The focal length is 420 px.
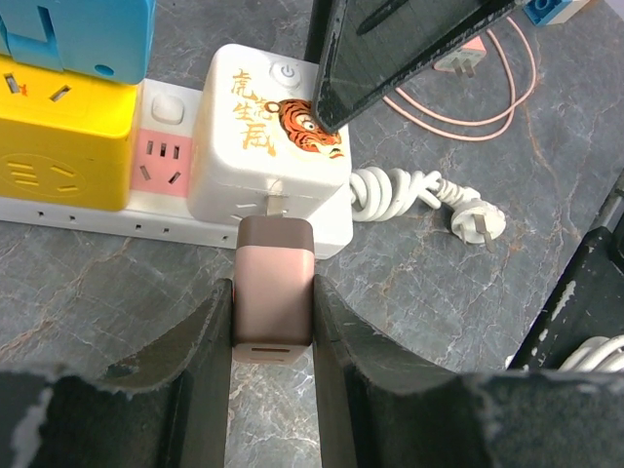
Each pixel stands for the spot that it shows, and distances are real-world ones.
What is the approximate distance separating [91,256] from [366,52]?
153 mm

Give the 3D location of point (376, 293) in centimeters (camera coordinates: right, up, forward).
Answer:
(3.8, -3.6, 25.5)

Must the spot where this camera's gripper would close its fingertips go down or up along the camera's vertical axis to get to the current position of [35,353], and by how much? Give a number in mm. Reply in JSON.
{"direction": "down", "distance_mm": 32}

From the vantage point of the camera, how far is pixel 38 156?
13.4cm

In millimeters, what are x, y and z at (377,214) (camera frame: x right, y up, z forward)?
(38, 12, 249)

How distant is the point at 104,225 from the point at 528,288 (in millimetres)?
280

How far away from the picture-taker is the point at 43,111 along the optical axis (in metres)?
0.122

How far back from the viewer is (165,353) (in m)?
0.081

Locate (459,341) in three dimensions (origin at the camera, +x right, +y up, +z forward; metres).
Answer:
(0.091, -0.066, 0.267)

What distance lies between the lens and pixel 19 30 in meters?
0.112

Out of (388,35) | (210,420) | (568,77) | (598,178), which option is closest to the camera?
(210,420)

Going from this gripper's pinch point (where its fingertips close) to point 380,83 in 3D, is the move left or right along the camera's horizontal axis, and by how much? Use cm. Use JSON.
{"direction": "right", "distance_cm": 3.8}

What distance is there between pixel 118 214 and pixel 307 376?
12.3 cm

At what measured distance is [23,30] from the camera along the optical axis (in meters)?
0.112

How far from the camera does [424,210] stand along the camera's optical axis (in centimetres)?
29.6

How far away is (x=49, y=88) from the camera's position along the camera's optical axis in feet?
0.409

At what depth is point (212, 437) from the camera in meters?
0.086

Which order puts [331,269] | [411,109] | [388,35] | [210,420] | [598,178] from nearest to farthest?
[210,420] < [388,35] < [331,269] < [411,109] < [598,178]

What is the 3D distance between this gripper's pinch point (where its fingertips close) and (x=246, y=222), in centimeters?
2.5

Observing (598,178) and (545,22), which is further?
(545,22)

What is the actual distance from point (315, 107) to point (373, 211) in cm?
9.9

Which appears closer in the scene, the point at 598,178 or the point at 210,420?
the point at 210,420

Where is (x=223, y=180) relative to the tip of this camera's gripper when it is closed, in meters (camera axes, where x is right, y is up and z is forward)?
(-0.019, 0.039, 0.004)

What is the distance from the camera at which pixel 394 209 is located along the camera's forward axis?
0.825ft

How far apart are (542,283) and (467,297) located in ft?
0.243

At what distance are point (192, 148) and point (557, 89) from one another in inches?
15.33

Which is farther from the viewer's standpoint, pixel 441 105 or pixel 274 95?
pixel 441 105
